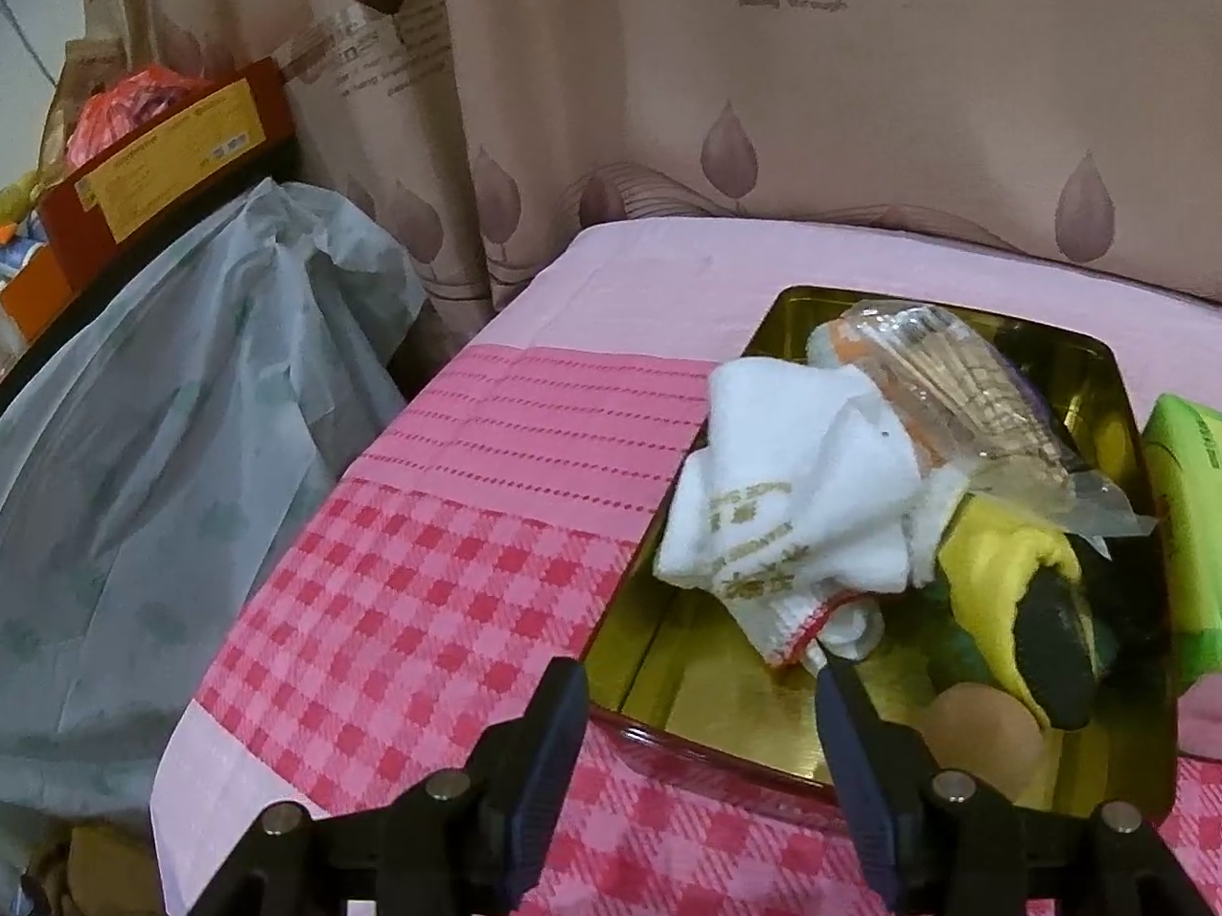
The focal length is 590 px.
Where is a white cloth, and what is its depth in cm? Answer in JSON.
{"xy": [786, 515], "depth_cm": 16.1}
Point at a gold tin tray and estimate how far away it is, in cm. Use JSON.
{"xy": [690, 701], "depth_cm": 20.1}
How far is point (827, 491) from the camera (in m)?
0.152
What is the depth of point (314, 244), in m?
0.578
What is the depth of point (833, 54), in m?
0.321
